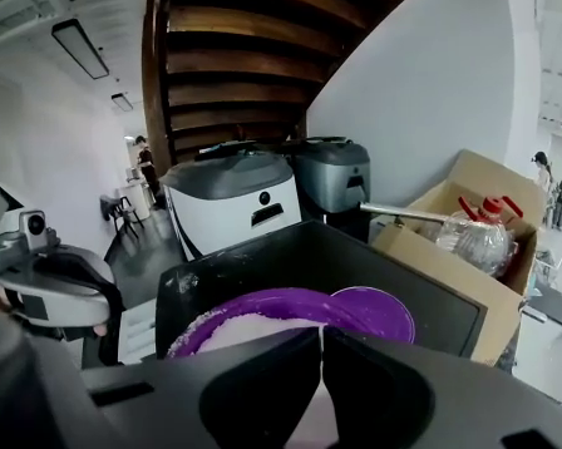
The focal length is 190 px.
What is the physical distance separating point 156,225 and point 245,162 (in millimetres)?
3391

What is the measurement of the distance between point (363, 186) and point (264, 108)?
4.051ft

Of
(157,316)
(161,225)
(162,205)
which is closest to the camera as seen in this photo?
(157,316)

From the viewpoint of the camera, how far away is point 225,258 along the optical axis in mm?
517

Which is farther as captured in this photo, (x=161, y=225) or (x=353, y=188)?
(x=161, y=225)

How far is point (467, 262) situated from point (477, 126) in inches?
34.98

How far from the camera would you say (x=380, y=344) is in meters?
0.073

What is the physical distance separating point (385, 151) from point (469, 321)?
1.289 meters

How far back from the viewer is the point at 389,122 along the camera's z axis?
109.0cm

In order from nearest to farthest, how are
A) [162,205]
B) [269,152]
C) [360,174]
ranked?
[269,152]
[162,205]
[360,174]

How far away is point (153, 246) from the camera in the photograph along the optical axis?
262.0 centimetres

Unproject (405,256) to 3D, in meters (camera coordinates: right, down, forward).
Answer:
(0.399, 0.102, 0.520)

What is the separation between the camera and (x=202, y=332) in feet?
0.474

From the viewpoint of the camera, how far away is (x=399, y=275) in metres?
0.366

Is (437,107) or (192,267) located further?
(437,107)

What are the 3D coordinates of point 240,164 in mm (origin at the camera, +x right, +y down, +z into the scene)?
(-147, -209, 667)

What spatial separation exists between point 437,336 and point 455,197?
2.959 ft

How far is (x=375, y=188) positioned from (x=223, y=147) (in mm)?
1172

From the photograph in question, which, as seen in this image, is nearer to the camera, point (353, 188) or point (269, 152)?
point (269, 152)

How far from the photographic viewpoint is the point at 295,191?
2.909 ft

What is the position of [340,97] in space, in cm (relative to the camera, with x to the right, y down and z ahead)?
(44.4, -105.2, 134.2)

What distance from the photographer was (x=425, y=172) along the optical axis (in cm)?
99.6

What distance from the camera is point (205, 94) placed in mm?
1247
